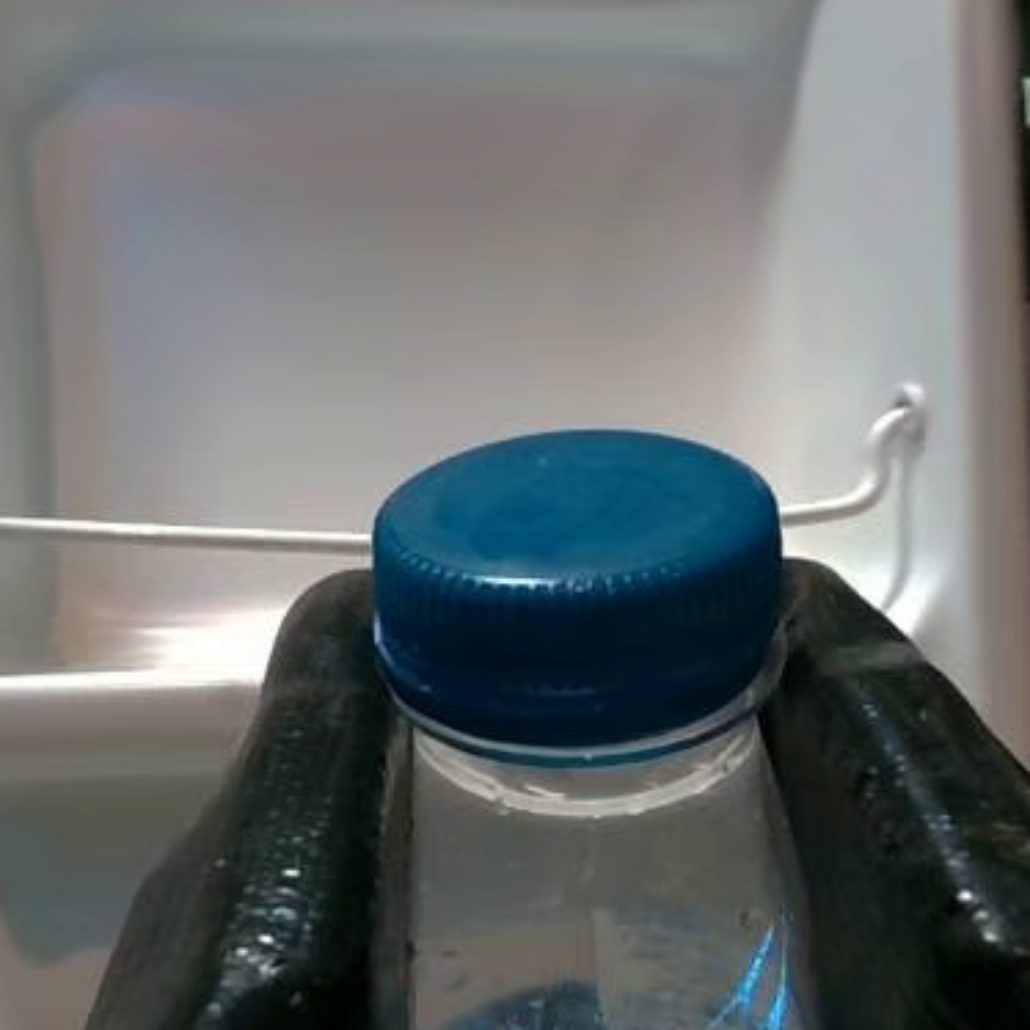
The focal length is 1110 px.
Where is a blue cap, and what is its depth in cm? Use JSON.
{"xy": [574, 579], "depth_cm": 6.7}
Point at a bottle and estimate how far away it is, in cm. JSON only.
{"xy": [513, 552], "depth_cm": 7.1}
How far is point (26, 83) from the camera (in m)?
0.241
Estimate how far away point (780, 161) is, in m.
0.257
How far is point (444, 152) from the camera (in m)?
0.265
